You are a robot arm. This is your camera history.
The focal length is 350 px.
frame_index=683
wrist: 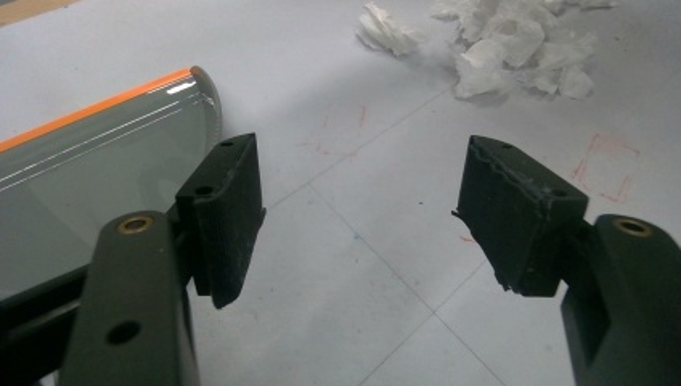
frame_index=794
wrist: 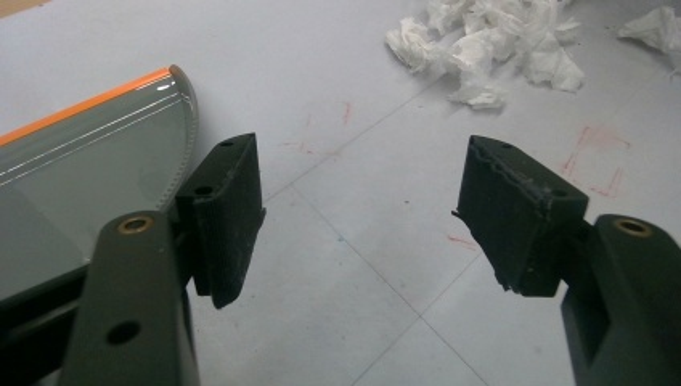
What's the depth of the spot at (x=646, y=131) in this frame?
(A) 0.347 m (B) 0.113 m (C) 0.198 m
(C) 0.198 m

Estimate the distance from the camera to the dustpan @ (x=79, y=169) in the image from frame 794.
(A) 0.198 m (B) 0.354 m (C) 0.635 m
(A) 0.198 m

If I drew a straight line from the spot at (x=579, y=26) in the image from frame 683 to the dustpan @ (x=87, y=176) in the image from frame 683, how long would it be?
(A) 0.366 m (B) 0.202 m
(A) 0.366 m

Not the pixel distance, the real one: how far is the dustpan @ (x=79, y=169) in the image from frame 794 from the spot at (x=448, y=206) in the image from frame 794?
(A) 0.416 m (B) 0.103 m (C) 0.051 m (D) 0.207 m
(D) 0.207 m

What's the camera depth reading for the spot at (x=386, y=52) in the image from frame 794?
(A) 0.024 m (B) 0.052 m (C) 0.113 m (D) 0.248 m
(D) 0.248 m

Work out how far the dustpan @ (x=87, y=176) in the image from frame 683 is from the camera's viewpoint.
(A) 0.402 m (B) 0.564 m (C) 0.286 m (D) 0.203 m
(D) 0.203 m

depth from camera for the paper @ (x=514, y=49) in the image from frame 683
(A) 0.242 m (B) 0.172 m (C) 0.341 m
(A) 0.242 m

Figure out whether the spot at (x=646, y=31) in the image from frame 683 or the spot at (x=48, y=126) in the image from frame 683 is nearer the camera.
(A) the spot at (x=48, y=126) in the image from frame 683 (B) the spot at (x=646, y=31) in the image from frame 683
(A) the spot at (x=48, y=126) in the image from frame 683

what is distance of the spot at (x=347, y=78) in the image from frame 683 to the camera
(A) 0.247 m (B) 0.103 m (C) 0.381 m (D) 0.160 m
(A) 0.247 m

